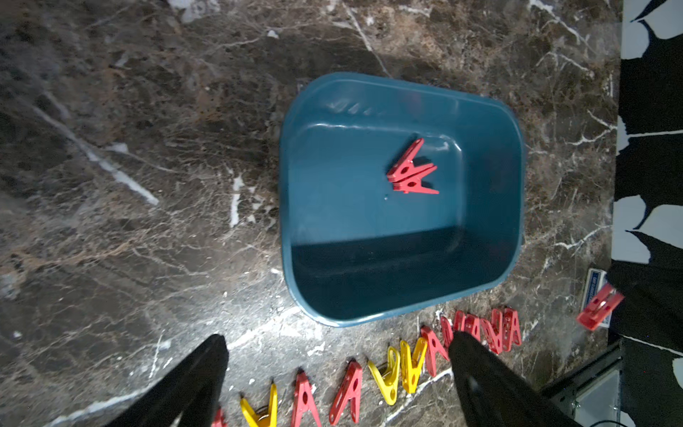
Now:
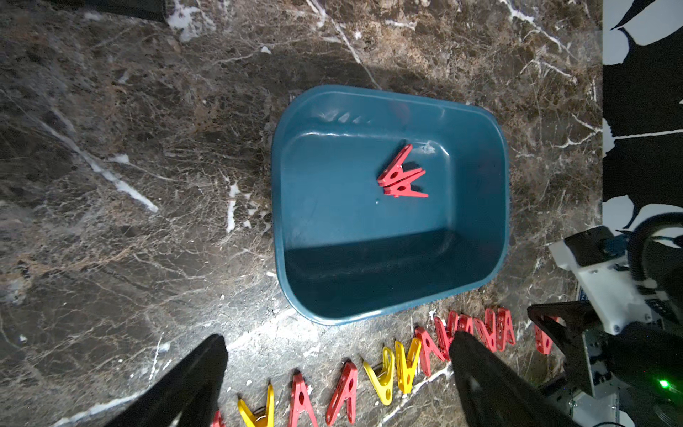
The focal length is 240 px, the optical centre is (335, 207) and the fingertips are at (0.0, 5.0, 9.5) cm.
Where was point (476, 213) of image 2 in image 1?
[488, 211]
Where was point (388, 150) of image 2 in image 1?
[399, 144]
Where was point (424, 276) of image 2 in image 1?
[433, 276]
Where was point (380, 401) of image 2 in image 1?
[384, 400]
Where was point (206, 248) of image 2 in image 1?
[209, 244]
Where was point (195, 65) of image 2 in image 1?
[197, 49]
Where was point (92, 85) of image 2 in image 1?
[88, 68]
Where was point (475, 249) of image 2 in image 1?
[485, 249]
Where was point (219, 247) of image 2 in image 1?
[222, 242]
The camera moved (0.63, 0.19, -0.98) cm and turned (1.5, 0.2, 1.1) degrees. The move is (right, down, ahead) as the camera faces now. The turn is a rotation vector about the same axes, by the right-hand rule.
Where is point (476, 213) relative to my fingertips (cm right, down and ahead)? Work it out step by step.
In image 1: (488, 211)
Lens distortion: small
With the camera's turn undone = (488, 211) rotated by (-1.5, -0.2, -1.1) degrees = (487, 214)
Shift in x = 487 - 476 = 11 px
Pixels from centre = 487 - 335 = 152 px
Depth = (focal length * move right - pixels from centre * move ahead) / shift = (240 * 0.63 - 152 * (-0.98)) / 11 = (151.2 - (-148.96)) / 11 = 300.16 / 11 = 27.3 cm
Right of the camera = (x - centre x) * depth / focal length = (476 - 335) * 27.3 / 240 = 16.0 cm
Down from the camera = (y - centre y) * depth / focal length = (213 - 207) * 27.3 / 240 = 0.7 cm
Offset = (right, down, depth) - fingertips = (16.0, 0.7, 27.3) - (0.0, 5.0, 9.5) = (16.0, -4.3, 17.8) cm
Would closing now pinch that exact spot? no
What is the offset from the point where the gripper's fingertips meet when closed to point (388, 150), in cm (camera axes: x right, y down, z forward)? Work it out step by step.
In image 1: (399, 144)
Lens distortion: small
With the camera's turn undone = (399, 144) rotated by (-1.5, -0.2, -1.1) degrees = (397, 150)
Shift in x = 397 - 388 = 9 px, too small to triangulate
Depth ~ 26.6 cm
Right of the camera ~ 5.9 cm
Down from the camera ~ -5.9 cm
Offset = (right, down, depth) - fingertips = (5.9, -5.9, 26.6) - (0.0, 5.0, 9.5) = (5.9, -10.9, 17.1) cm
Would closing now pinch that exact spot? no
